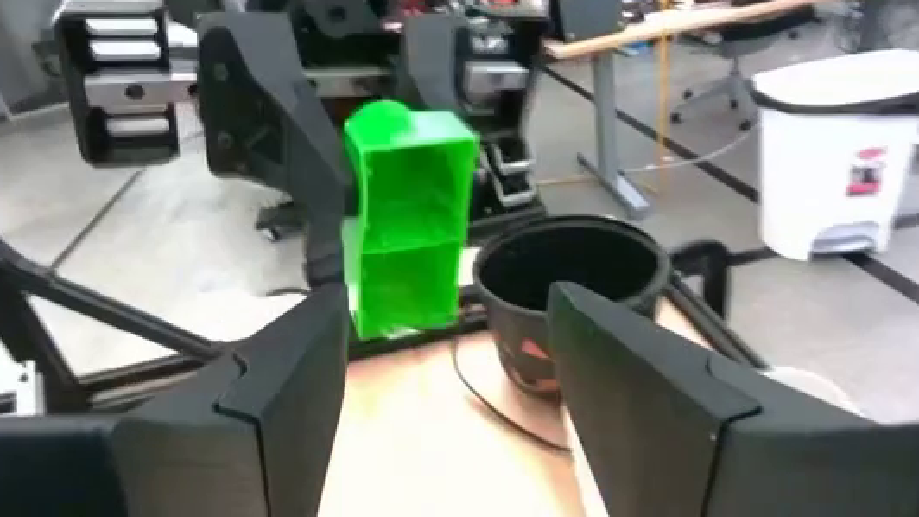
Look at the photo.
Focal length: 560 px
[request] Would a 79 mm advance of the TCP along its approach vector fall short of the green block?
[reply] no
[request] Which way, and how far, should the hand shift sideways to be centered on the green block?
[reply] Approximately 7 mm left.
